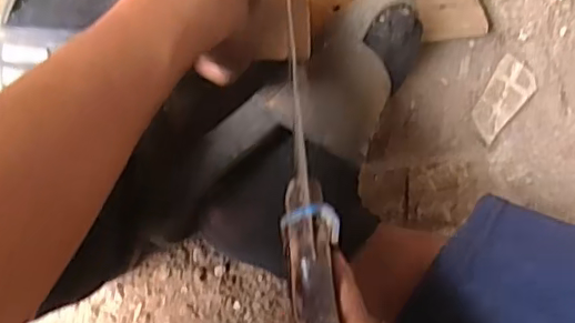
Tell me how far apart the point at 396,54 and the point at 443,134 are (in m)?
0.135

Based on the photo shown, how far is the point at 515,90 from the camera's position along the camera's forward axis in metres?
0.572

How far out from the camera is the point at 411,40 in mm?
468

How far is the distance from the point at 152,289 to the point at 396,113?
0.853ft

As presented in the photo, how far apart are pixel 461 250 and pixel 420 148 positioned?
0.162 meters

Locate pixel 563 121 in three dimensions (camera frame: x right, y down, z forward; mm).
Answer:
(264, -38, 586)

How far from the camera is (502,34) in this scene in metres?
0.569

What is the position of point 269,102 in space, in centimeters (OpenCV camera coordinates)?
(-1.2, -4.3, 45.5)

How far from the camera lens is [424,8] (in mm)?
533

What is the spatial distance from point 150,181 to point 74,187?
266 mm

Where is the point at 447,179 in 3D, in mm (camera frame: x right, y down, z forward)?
(149, 16, 573)

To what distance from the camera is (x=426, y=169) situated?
568 mm

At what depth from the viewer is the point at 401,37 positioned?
0.457m

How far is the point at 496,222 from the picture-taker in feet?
1.485

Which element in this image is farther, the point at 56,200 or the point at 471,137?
the point at 471,137

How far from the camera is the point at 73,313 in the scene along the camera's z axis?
0.521 metres

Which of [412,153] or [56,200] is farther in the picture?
[412,153]

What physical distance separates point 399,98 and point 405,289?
0.204 metres

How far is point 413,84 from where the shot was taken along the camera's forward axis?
0.563 meters

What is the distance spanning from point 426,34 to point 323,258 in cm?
29.9
